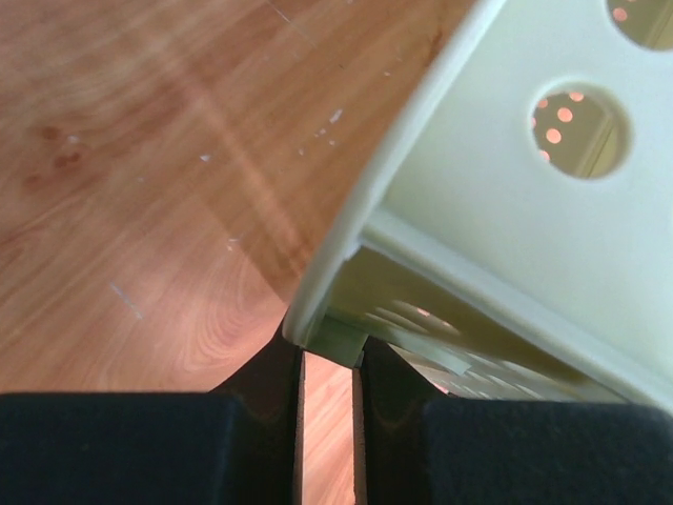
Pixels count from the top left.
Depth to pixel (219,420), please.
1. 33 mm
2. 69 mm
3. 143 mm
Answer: 1
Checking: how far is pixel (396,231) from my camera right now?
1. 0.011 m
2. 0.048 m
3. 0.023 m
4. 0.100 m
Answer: 4
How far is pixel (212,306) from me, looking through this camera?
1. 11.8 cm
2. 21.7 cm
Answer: 2
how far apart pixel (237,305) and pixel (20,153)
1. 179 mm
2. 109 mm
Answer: 2
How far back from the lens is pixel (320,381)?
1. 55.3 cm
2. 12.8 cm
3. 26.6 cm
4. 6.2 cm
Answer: 3
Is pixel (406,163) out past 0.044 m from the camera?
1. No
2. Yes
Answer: 2
